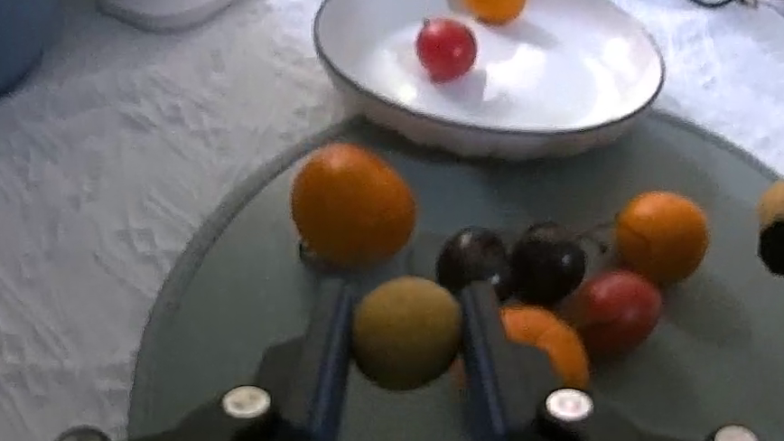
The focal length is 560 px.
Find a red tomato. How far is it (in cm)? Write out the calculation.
Position in the image: (443, 42)
Opposite edges: (439, 19), (454, 79)
Span in the image = √((454 - 439)² + (79 - 19)²) = 62 px
Actual span ≈ 3.0 cm
Distance = focal length · actual span / span in the image = 560 · 3.0 / 62 = 27.1 cm
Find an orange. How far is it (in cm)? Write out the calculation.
Position in the image: (353, 209)
Opposite edges: (304, 162), (395, 253)
Span in the image = √((395 - 304)² + (253 - 162)²) = 129 px
Actual span ≈ 4.2 cm
Distance = focal length · actual span / span in the image = 560 · 4.2 / 129 = 18.2 cm
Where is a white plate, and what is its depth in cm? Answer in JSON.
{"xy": [559, 78], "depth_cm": 28.1}
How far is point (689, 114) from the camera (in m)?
0.28
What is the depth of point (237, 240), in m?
0.20
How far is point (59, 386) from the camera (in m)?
0.15
